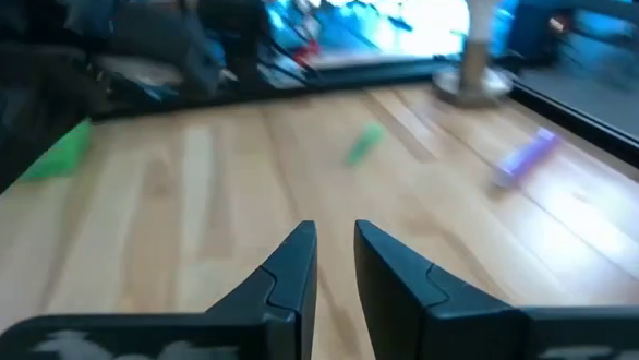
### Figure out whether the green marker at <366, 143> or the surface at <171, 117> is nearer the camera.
The green marker at <366, 143>.

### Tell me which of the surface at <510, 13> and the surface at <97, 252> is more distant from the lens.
The surface at <510, 13>.

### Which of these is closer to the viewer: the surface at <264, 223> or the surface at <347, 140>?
The surface at <264, 223>.

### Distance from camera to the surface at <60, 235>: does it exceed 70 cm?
No.

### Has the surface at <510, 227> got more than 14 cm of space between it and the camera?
Yes.

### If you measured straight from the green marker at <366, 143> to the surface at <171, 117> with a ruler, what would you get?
26.6 cm.

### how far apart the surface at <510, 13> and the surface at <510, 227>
337.5 cm.

